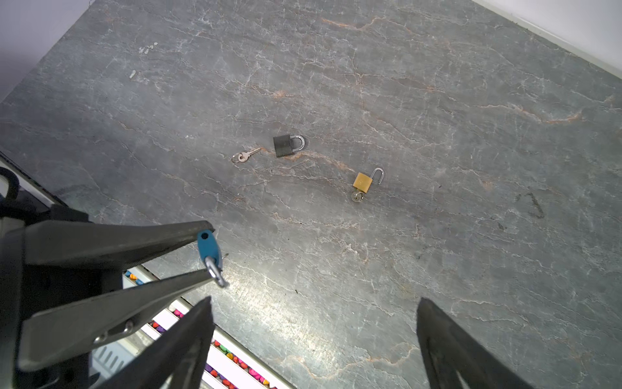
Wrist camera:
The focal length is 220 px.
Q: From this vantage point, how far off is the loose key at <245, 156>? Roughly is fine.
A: 37 centimeters
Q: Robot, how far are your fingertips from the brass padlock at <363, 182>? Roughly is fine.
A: 27 centimeters
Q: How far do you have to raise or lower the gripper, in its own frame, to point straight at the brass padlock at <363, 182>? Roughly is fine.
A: Down: 6 centimeters
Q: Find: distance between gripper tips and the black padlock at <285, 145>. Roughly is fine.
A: 29 centimeters
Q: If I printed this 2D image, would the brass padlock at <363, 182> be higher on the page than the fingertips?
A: Yes
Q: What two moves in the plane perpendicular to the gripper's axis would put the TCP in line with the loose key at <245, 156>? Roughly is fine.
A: Left: 11 centimeters, down: 3 centimeters
